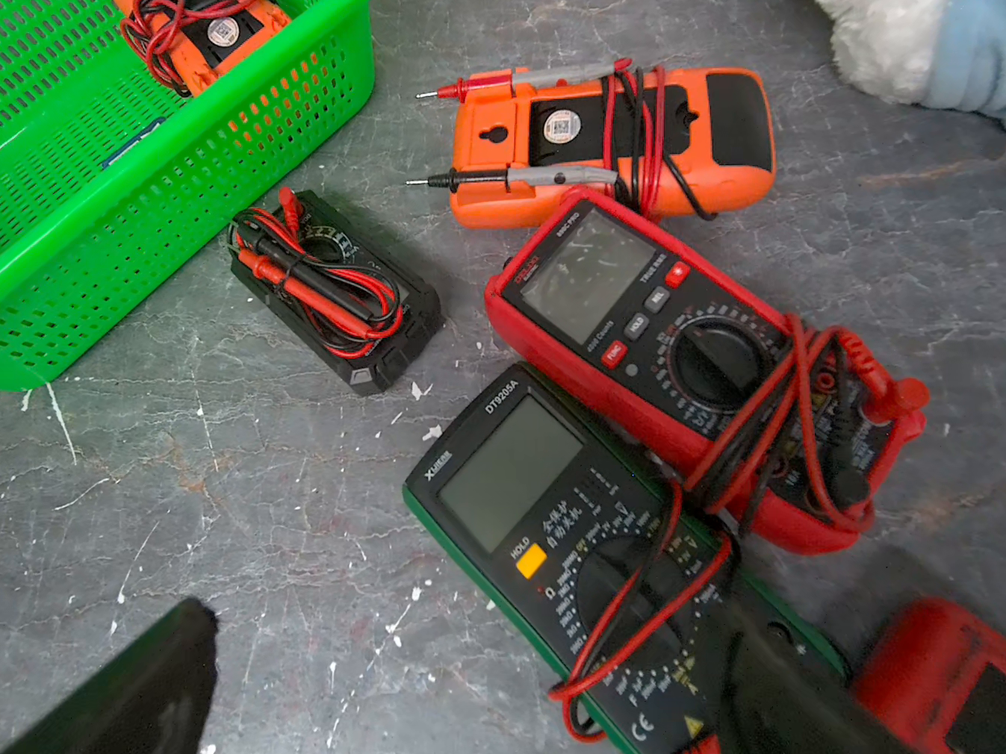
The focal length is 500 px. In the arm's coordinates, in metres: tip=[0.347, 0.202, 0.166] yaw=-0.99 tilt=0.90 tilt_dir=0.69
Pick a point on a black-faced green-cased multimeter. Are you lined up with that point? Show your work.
Black-faced green-cased multimeter: pixel (534, 496)
Where the gripper would land, going straight down: (505, 598)
Error right in the picture ~ 0.013 m
Error up in the picture ~ 0.038 m
Picture right, in the arm's axes = (cos(yaw), sin(yaw)) = (cos(-0.99), sin(-0.99)) = (0.549, -0.836)
Picture up, in the arm's axes = (-sin(yaw), cos(yaw)) = (0.836, 0.549)
Move = error right * picture right + error up * picture up = 0.013 * (0.549, -0.836) + 0.038 * (0.836, 0.549) = (0.039, 0.010) m
Goal = tip + move = (0.347, 0.202) + (0.039, 0.010) = (0.386, 0.212) m
Distance to move = sqrt(0.039**2 + 0.010**2) = 0.040 m
Lined up (within 0.02 m)? 0.040 >= 0.02, so no
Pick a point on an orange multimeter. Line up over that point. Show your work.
Orange multimeter: pixel (196, 5)
Where the gripper would land, going straight down: (505, 598)
Error right in the picture ~ -0.195 m
Error up in the picture ~ 0.326 m
Picture right, in the arm's axes = (cos(yaw), sin(yaw)) = (cos(-0.99), sin(-0.99)) = (0.549, -0.836)
Picture up, in the arm's axes = (-sin(yaw), cos(yaw)) = (0.836, 0.549)
Move = error right * picture right + error up * picture up = -0.195 * (0.549, -0.836) + 0.326 * (0.836, 0.549) = (0.165, 0.342) m
Goal = tip + move = (0.347, 0.202) + (0.165, 0.342) = (0.512, 0.544) m
Distance to move = sqrt(0.165**2 + 0.342**2) = 0.380 m
Lined up before moving (within 0.02 m)? 0.380 >= 0.02, so no
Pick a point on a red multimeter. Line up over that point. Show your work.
Red multimeter: pixel (653, 338)
Where the gripper would land, going straight down: (505, 598)
Error right in the picture ~ 0.067 m
Error up in the picture ~ 0.096 m
Picture right, in the arm's axes = (cos(yaw), sin(yaw)) = (cos(-0.99), sin(-0.99)) = (0.549, -0.836)
Picture up, in the arm's axes = (-sin(yaw), cos(yaw)) = (0.836, 0.549)
Move = error right * picture right + error up * picture up = 0.067 * (0.549, -0.836) + 0.096 * (0.836, 0.549) = (0.117, -0.003) m
Goal = tip + move = (0.347, 0.202) + (0.117, -0.003) = (0.464, 0.199) m
Distance to move = sqrt(0.117**2 + (-0.003)**2) = 0.117 m
Lined up before moving (within 0.02 m)? 0.117 >= 0.02, so no
